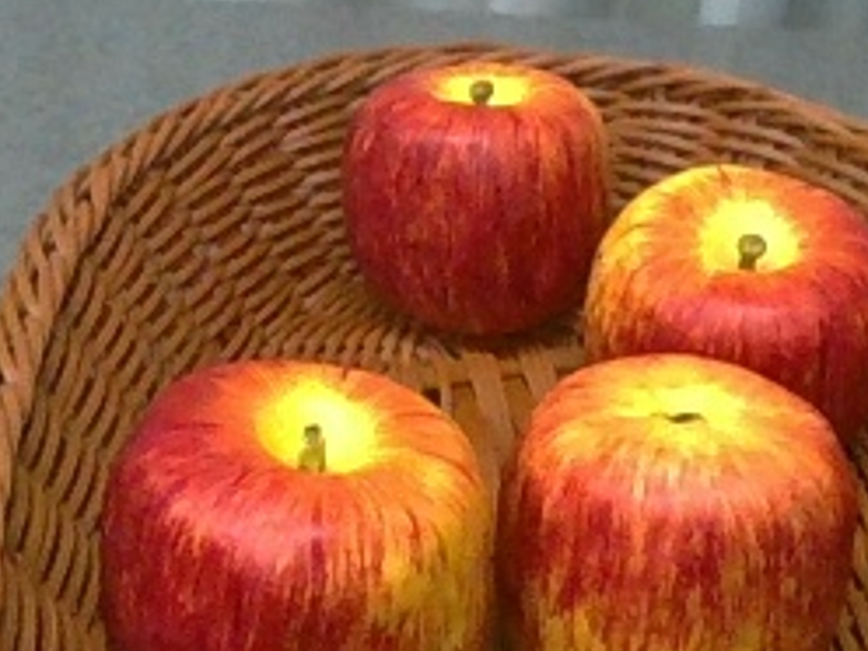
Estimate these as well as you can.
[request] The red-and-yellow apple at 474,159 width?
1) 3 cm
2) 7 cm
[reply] 2
